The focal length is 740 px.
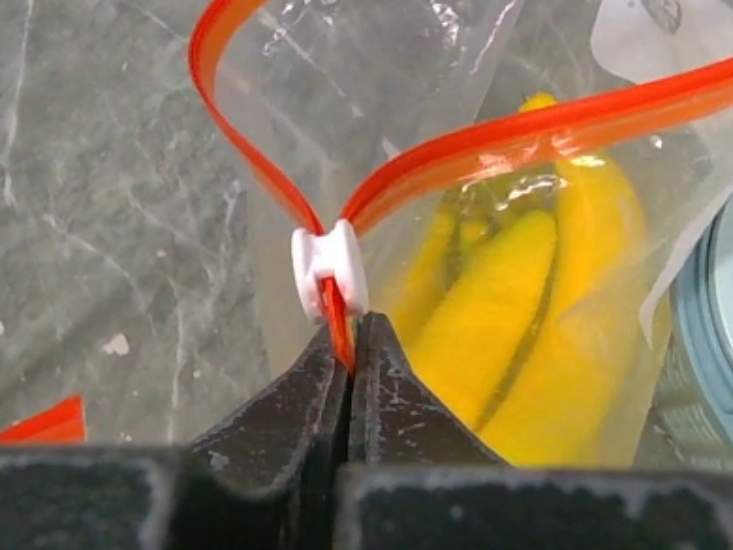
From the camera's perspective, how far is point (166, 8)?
1.466ft

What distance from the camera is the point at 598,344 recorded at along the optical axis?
236mm

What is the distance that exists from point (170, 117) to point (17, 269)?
11.9 centimetres

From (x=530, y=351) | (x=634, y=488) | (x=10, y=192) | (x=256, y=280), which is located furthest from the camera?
(x=10, y=192)

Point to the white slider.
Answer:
(324,267)

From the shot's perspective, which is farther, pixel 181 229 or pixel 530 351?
pixel 181 229

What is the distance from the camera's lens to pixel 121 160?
421 millimetres

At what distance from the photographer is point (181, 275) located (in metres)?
0.40

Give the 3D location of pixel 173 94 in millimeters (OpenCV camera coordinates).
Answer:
(-112, -105, 429)

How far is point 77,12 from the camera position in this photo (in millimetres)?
452

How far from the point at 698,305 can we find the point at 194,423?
0.26m

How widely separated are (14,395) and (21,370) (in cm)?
1.3

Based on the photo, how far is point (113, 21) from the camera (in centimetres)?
44.8

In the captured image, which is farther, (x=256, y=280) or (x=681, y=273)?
(x=256, y=280)

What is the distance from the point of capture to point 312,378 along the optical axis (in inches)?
4.18

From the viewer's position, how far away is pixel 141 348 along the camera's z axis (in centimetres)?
38.9

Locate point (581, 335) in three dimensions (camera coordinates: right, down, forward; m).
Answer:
(0.070, 0.019, 0.238)

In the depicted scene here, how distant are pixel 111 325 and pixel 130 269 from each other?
0.03 meters
